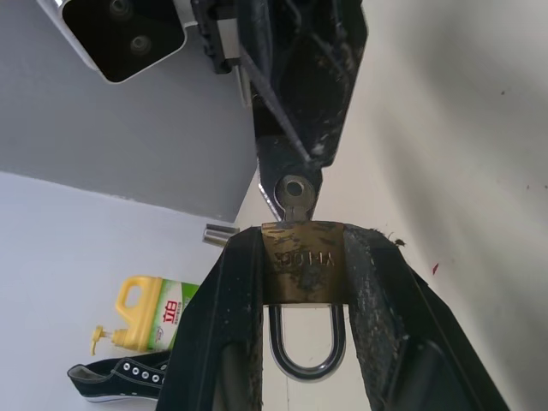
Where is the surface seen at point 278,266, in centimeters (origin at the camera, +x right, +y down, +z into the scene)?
(0.1, 1.5, 8.7)

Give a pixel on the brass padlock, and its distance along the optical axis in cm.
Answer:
[303,263], 8.7 cm

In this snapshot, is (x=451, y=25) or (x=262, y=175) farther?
(x=451, y=25)

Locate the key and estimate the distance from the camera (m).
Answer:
[294,191], 0.115 m

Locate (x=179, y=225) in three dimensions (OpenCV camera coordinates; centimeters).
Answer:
(-24.3, 4.7, 87.3)

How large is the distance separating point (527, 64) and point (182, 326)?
17.7cm

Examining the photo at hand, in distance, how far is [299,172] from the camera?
11.6 centimetres

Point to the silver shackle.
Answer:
(306, 358)

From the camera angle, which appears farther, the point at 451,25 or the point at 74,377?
the point at 74,377

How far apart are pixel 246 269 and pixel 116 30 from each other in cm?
10.6

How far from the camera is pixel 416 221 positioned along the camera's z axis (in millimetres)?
200

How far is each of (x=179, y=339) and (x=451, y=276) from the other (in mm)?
150

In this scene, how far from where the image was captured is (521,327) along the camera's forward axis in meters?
0.13

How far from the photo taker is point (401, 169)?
22.5cm

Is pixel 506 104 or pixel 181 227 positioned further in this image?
pixel 181 227

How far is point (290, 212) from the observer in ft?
0.37

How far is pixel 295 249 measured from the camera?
88 millimetres

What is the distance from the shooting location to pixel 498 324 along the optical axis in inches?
5.41

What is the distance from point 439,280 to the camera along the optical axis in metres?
0.17
